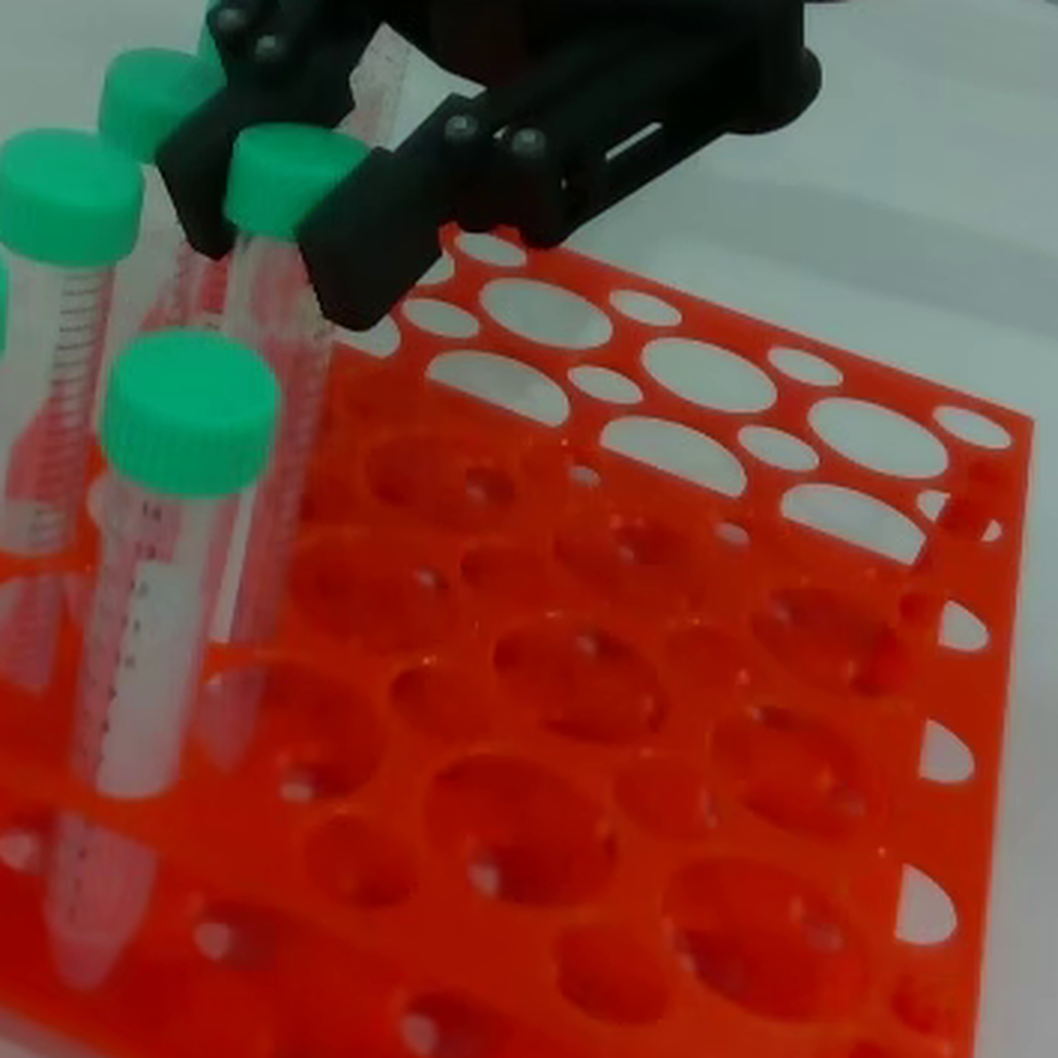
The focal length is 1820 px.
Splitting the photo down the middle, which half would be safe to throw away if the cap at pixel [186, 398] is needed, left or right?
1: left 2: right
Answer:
2: right
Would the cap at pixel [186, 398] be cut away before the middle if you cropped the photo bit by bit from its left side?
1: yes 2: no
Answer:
1: yes
